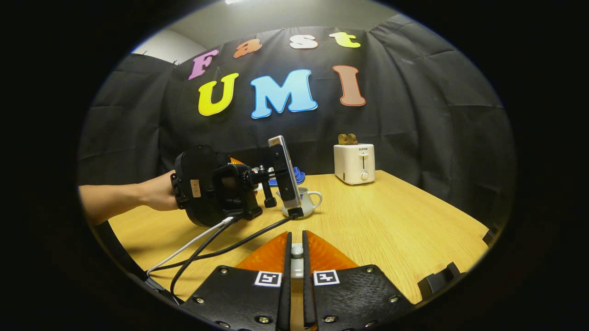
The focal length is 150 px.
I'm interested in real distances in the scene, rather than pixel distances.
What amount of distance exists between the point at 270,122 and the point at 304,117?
178mm

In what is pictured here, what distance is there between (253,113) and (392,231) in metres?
0.795

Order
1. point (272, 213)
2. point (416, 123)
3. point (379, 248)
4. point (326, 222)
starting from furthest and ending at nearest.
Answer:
point (416, 123)
point (272, 213)
point (326, 222)
point (379, 248)

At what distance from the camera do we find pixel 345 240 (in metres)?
0.221

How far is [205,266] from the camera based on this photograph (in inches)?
6.08

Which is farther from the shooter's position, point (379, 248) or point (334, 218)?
point (334, 218)

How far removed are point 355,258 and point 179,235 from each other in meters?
0.381

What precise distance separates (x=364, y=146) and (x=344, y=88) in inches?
17.51

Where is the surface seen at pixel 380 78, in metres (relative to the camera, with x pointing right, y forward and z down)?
(0.517, 0.618, -0.623)

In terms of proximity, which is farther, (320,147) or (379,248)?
(320,147)

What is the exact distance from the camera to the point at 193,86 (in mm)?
668

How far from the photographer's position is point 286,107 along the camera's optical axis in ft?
2.291

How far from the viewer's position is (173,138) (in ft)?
2.354

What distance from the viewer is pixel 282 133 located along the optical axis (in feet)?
2.375

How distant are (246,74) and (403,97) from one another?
0.956 meters

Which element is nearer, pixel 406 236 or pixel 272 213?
pixel 406 236

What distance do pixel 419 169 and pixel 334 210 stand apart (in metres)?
0.661

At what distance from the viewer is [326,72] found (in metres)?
0.648

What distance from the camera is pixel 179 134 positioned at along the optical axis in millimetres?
713

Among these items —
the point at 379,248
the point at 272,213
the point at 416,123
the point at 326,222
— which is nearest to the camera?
the point at 379,248

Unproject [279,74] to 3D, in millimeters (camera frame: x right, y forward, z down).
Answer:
(-91, 670, -612)

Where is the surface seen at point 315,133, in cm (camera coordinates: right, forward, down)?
(10.2, 71.5, -20.5)

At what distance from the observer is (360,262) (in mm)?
158
